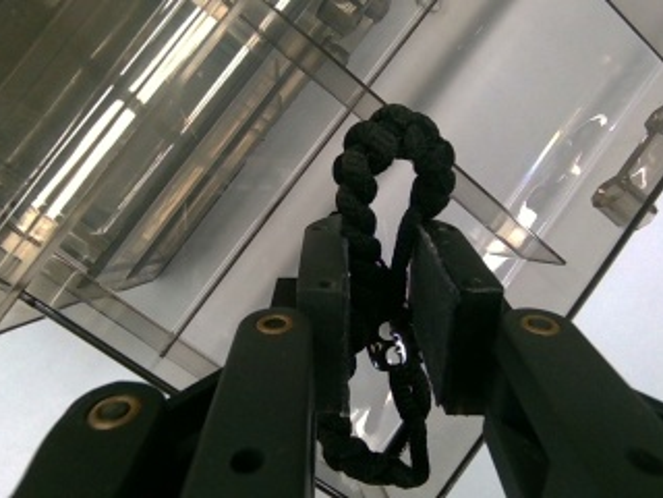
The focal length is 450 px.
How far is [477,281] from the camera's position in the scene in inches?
2.99

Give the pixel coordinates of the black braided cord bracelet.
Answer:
(390, 177)

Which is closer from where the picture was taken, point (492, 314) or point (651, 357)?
point (492, 314)

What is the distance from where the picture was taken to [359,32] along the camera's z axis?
0.185 m

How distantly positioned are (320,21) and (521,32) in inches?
3.48

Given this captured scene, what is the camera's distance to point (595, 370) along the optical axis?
61mm

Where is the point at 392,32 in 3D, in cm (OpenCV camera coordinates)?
(2.5, -9.0, 18.7)

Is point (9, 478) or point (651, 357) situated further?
point (651, 357)

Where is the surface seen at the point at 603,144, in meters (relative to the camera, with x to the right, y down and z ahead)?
(0.121, -0.047, 0.199)

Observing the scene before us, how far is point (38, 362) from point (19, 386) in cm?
1.2

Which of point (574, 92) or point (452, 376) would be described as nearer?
point (452, 376)

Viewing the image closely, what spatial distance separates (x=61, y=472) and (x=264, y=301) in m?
0.134

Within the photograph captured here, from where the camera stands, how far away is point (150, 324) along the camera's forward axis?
0.178 meters

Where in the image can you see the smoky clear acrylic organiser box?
(152, 156)

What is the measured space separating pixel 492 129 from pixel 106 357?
7.30 inches

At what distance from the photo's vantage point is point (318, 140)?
0.603 ft

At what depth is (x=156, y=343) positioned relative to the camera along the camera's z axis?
0.586 ft

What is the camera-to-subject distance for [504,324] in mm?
73

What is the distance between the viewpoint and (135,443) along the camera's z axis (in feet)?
0.178
